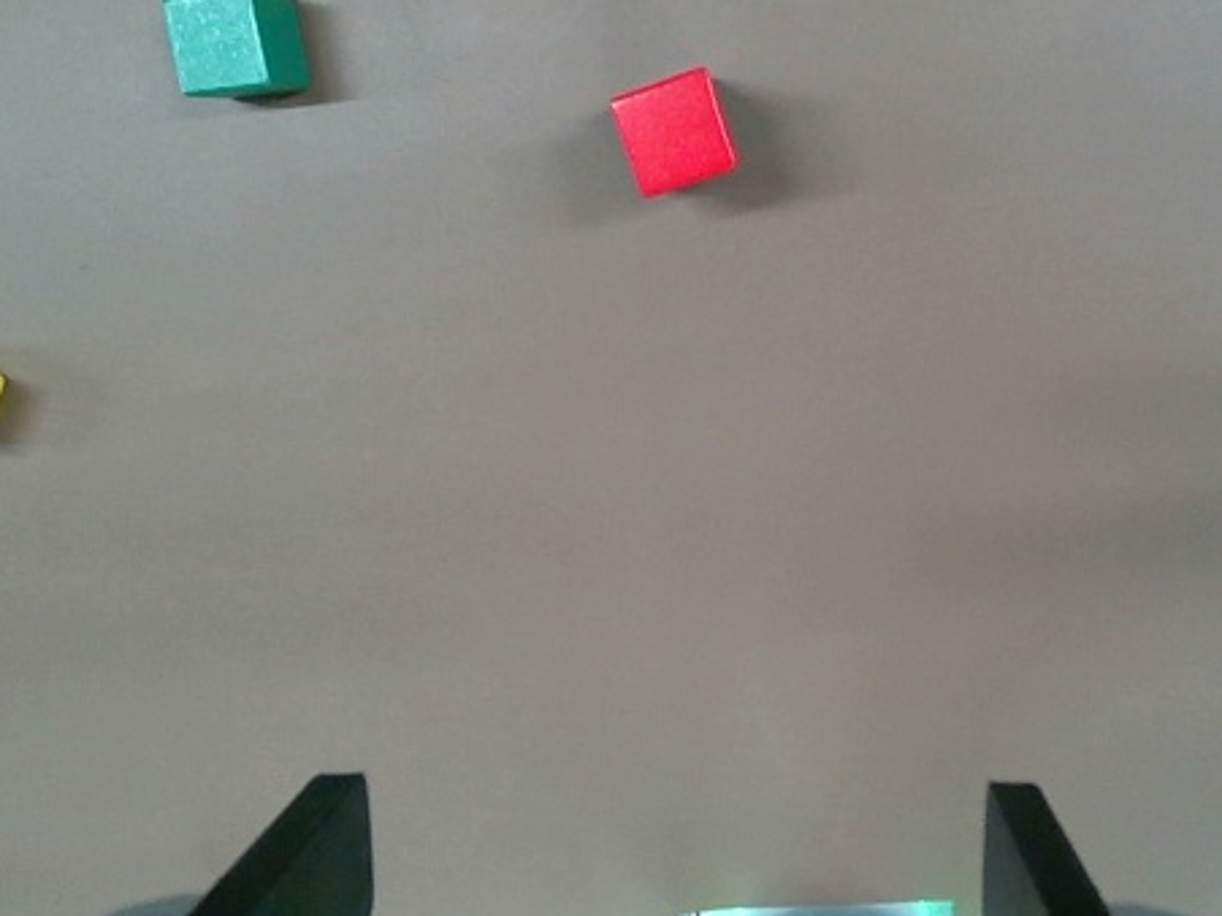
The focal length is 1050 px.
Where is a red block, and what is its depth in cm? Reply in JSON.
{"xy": [673, 131], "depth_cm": 54.5}
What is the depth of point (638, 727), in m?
0.693
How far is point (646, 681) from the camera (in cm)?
68.4
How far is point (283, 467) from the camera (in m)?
0.652
